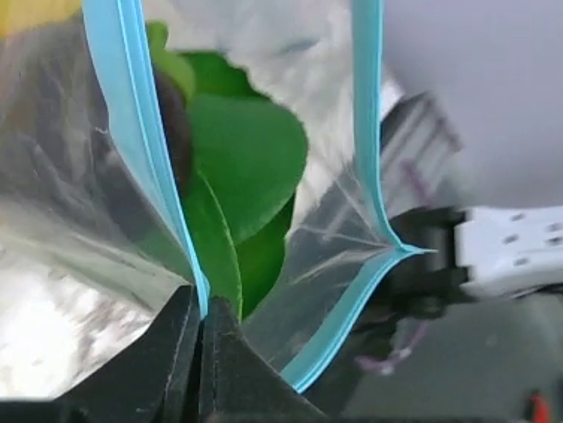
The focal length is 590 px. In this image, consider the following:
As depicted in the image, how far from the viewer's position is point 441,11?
693 mm

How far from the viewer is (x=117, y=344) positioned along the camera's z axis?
41.3 centimetres

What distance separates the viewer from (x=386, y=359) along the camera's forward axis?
1.989ft

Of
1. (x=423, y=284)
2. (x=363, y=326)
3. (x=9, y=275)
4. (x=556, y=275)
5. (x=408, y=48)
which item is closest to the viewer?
(x=9, y=275)

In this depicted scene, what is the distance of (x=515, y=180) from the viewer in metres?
0.782

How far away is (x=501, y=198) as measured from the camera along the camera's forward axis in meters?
0.809

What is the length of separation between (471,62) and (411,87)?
0.254ft

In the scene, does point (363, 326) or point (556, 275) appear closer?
point (556, 275)

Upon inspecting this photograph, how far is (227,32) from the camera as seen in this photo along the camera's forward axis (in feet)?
1.782

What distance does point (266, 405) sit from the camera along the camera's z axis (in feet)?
0.254

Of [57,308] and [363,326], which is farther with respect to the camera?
[363,326]

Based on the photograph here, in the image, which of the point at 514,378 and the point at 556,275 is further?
the point at 514,378

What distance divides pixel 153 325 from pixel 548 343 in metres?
0.871

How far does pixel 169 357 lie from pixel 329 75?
0.590 metres

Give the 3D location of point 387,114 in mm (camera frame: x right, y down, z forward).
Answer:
(124, -115, 714)

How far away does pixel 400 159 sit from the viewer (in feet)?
2.306

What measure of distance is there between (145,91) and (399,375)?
1.829 feet

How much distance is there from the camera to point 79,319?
39.7 centimetres

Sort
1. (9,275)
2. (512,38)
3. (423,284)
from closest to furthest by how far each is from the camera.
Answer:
(9,275) → (423,284) → (512,38)

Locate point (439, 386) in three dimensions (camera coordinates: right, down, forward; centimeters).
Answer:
(17.7, 19.7, 66.8)

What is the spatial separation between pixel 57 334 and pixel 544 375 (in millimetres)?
703

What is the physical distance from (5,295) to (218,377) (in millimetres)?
328

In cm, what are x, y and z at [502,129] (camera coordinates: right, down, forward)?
(26.9, -10.0, 75.0)
